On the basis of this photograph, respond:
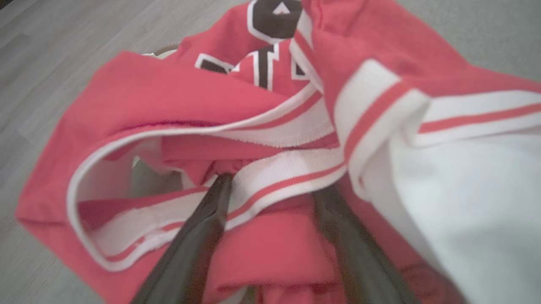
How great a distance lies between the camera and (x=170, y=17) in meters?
0.774

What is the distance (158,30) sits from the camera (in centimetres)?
75.4
